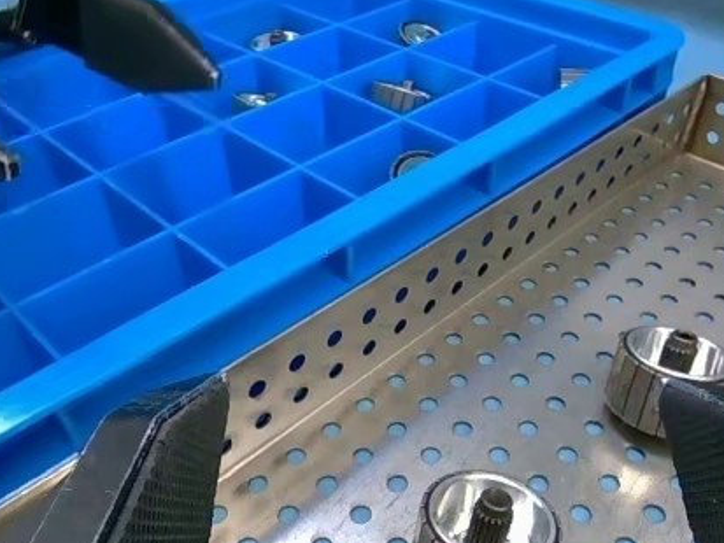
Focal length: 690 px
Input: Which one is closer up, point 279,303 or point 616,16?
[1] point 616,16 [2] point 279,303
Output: 2
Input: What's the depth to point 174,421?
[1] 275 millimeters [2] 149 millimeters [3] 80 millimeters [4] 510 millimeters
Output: 3
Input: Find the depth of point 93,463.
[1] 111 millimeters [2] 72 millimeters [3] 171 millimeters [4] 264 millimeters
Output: 2
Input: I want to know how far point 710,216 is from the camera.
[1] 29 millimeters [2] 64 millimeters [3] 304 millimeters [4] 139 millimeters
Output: 3
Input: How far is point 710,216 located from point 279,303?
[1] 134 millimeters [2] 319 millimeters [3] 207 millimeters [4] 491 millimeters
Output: 3
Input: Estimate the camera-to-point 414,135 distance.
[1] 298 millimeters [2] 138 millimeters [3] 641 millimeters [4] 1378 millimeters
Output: 1
